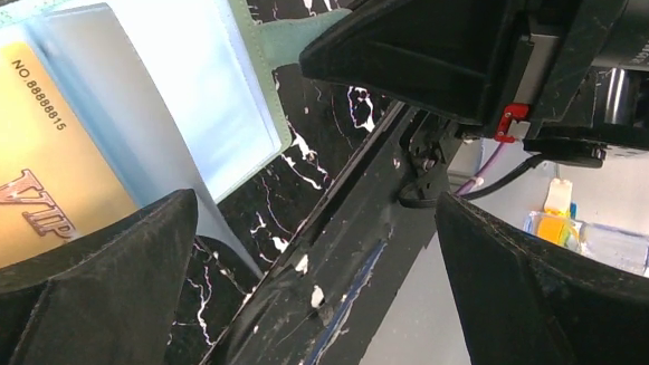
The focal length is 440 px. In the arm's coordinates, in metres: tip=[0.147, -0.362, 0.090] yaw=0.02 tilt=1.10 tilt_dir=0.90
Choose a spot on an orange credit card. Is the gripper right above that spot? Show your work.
Orange credit card: pixel (47, 190)
Going straight down, the gripper lands at: (203, 180)
Gap right in the image ≈ -0.060 m
Gap up in the image ≈ 0.004 m
Image right, in the arm's axes = (cos(yaw), sin(yaw)) = (cos(0.02), sin(0.02)) = (1.000, 0.020)
Image up, in the arm's axes = (-sin(yaw), cos(yaw)) = (-0.020, 1.000)
Move = gap right · image right + gap up · image up = -0.060 · (1.000, 0.020) + 0.004 · (-0.020, 1.000) = (-0.060, 0.003) m
New position = tip + move = (0.147, -0.362) + (-0.060, 0.003) = (0.087, -0.359) m
Length of the move = √((-0.060)² + 0.003²) = 0.060 m
Lined up (within 0.02 m)? 0.060 ≥ 0.02, so no
